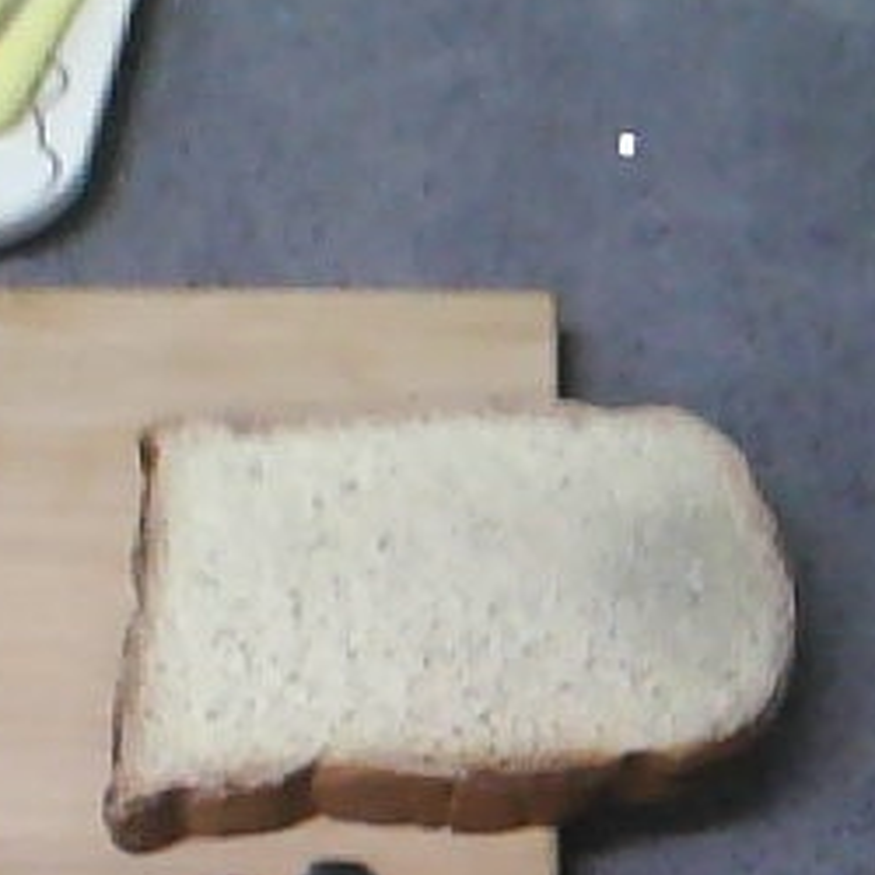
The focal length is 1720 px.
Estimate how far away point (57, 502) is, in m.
0.409
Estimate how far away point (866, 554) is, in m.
0.397
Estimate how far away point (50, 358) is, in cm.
44.3
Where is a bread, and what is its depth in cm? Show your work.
Pixel: (428, 617)
Edges: (127, 636), (791, 610)
Size in the image = √((791 - 127)² + (636 - 610)²) = 665 px
Real size ≈ 13.5 cm
Distance = focal length × real size / size in the image = 1720 × 13.5 / 665 = 34.9 cm
